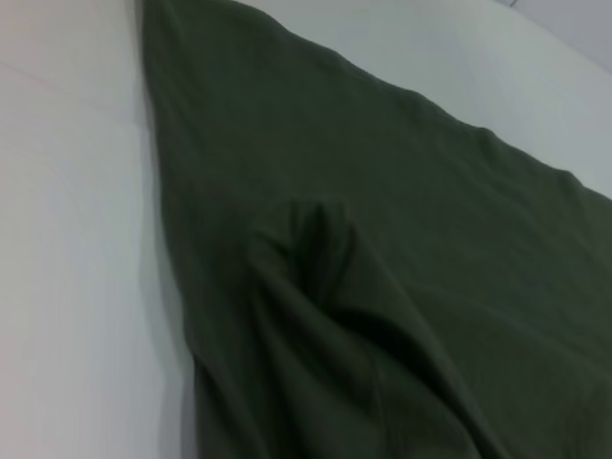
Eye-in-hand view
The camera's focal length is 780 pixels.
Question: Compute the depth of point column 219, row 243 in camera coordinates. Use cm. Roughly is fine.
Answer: 29 cm.

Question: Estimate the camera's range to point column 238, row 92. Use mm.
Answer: 384 mm.

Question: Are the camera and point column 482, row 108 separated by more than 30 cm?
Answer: Yes.

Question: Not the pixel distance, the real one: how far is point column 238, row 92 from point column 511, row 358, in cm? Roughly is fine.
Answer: 18 cm.

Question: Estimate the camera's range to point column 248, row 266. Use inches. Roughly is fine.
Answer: 11 in.

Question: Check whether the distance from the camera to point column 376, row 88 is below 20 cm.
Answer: No.

